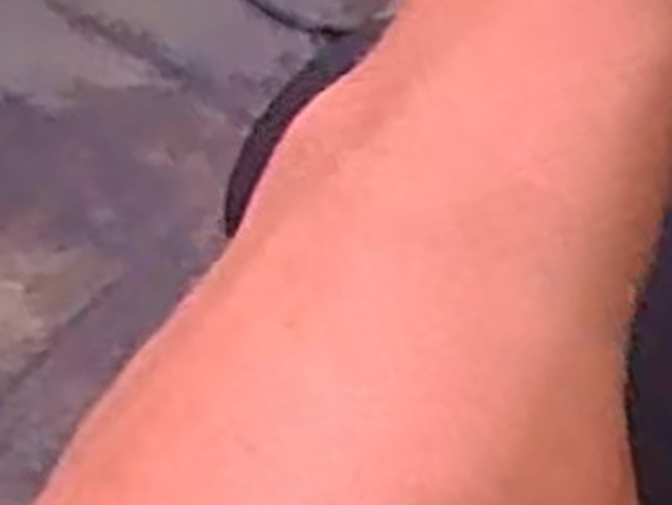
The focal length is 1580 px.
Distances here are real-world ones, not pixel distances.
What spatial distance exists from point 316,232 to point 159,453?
0.033m

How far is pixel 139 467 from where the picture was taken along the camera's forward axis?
0.181m

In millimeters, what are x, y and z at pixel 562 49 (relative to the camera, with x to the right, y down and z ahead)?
(27, -24, 190)

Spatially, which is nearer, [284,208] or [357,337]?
[357,337]

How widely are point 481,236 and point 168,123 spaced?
0.599 metres

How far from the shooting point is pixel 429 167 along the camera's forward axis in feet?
0.612

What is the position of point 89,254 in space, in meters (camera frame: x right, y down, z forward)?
(-0.114, 0.001, 0.722)

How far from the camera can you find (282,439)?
17.3 cm

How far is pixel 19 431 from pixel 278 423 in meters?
0.515

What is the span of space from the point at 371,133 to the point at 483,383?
3.7cm

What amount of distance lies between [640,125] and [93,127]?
0.596 meters

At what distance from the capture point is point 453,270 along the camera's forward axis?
18.0 cm

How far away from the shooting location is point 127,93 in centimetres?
77.4

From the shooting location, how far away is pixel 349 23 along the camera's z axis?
0.810 m

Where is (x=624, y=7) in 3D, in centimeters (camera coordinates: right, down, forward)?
(3.4, -2.9, 19.2)

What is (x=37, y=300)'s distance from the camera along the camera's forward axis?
0.707 meters

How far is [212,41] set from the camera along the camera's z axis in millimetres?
791

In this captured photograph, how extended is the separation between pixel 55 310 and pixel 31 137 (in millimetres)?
101

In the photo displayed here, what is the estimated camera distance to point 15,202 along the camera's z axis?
2.409 ft
